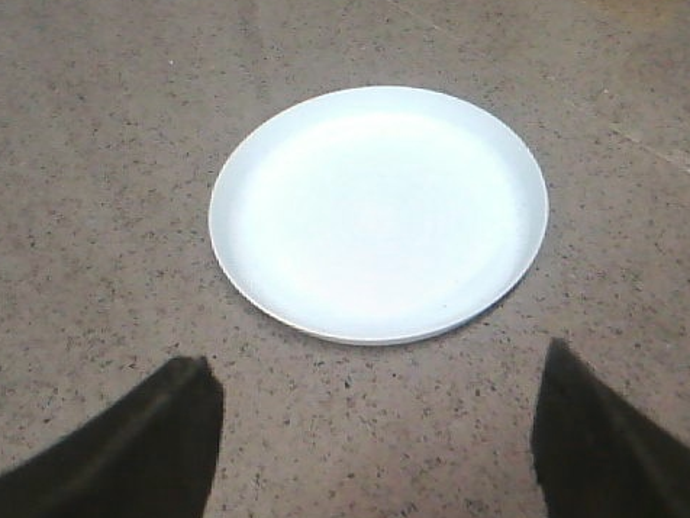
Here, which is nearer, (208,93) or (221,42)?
(208,93)

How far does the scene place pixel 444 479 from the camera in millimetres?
309

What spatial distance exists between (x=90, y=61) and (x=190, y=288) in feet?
0.75

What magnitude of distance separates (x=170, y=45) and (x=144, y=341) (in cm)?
25.0

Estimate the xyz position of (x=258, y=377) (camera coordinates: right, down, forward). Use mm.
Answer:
(-42, 58, 349)

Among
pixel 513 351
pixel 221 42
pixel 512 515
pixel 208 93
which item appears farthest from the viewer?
pixel 221 42

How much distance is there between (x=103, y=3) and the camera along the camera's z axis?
0.56 m

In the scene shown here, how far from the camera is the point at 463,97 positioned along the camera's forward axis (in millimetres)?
459

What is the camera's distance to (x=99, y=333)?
0.37 meters

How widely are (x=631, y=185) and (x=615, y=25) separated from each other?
152 mm

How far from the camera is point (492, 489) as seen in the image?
0.30 meters

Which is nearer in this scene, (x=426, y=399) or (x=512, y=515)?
(x=512, y=515)

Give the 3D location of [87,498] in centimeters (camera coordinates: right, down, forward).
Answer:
(-2.8, 2.6, 8.0)

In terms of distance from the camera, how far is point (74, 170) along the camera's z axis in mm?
450

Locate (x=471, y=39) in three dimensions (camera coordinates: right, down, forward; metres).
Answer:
(0.089, -0.154, 0.495)

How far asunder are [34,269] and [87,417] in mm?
104

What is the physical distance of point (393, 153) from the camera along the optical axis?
42.8 cm

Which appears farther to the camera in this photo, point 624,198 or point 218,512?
point 624,198

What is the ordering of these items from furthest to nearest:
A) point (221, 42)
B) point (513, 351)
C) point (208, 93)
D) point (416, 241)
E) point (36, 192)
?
point (221, 42) → point (208, 93) → point (36, 192) → point (416, 241) → point (513, 351)

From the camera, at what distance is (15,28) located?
55.2 cm

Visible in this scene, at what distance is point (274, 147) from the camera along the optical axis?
42.9 cm

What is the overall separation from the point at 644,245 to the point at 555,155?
0.08 meters

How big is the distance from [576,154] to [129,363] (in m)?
0.28
